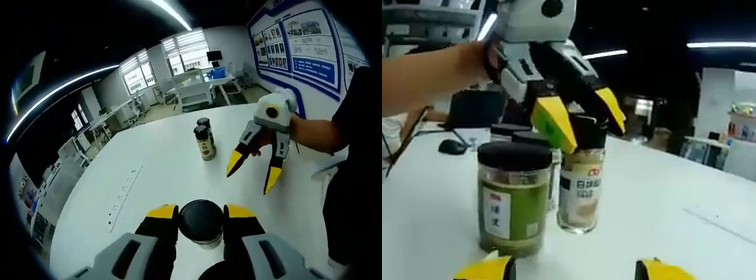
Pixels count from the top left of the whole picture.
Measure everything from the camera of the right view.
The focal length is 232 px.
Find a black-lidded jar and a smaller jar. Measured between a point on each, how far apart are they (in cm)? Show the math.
Black-lidded jar: pixel (512, 198), depth ≈ 22.1 cm
Smaller jar: pixel (581, 187), depth ≈ 19.5 cm
Difference across the image ≈ 6.9 cm
Depth difference = 22.1 − 19.5 = 2.6 cm
Straight-line distance = √(difference across the image² + depth difference²) = √(6.9² + 2.6²) = 7.4 cm
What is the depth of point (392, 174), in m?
0.395
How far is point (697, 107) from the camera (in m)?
4.875
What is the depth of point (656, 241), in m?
0.313
